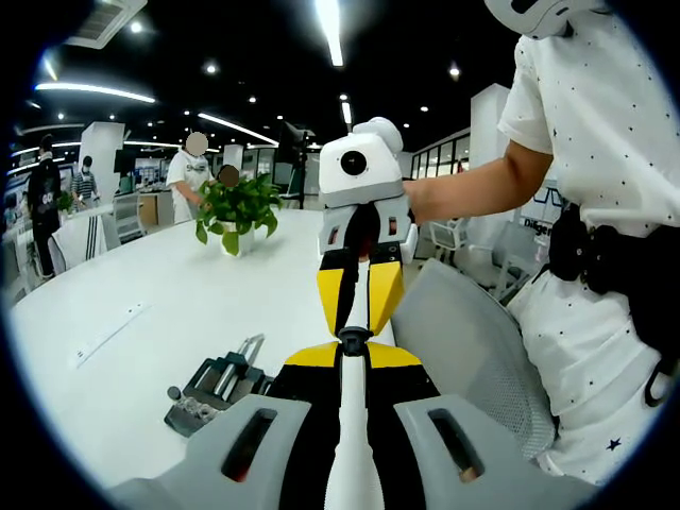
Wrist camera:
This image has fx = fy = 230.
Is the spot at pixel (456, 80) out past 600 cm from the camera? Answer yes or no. no
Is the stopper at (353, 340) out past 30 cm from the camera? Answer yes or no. no
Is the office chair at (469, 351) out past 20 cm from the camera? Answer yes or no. yes
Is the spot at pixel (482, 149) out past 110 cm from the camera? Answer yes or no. yes
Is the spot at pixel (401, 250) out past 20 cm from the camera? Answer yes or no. no
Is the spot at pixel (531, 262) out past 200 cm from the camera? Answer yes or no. no
